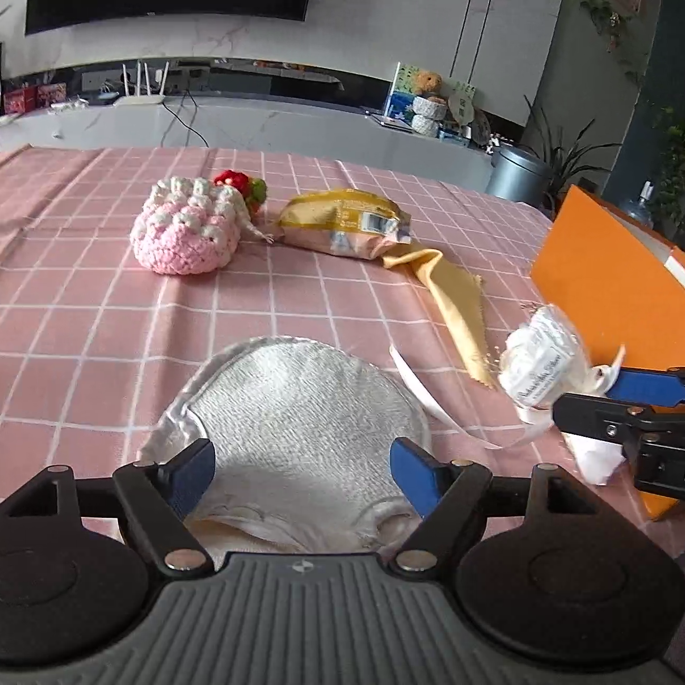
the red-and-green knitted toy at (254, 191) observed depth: 0.31 m
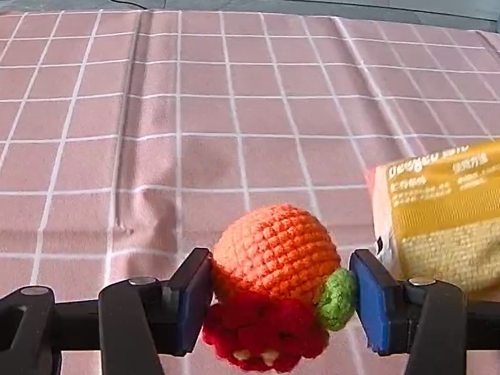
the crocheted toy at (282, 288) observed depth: 0.12 m
